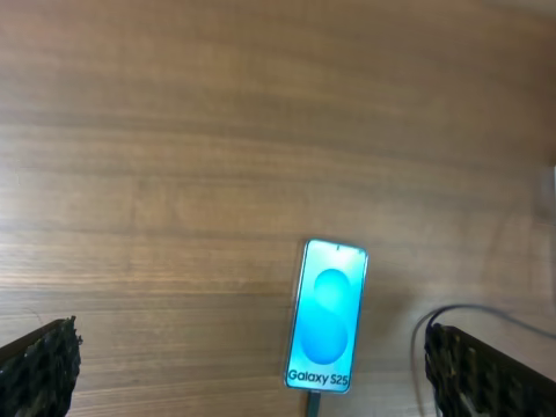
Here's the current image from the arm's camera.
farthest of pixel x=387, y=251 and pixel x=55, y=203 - Pixel x=387, y=251.
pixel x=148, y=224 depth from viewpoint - 34.3 cm.
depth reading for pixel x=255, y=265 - 37.2 cm.
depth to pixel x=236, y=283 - 36.3 cm.
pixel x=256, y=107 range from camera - 39.3 cm.
